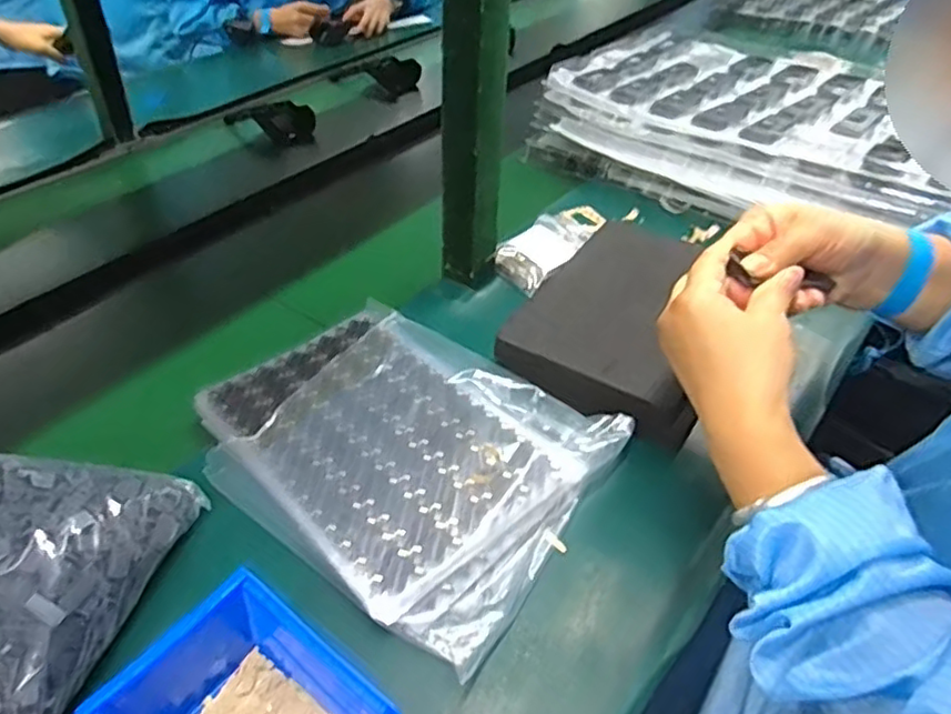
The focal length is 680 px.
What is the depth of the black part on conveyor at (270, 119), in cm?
115.0
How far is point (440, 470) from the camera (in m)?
0.520
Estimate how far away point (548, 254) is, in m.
0.747
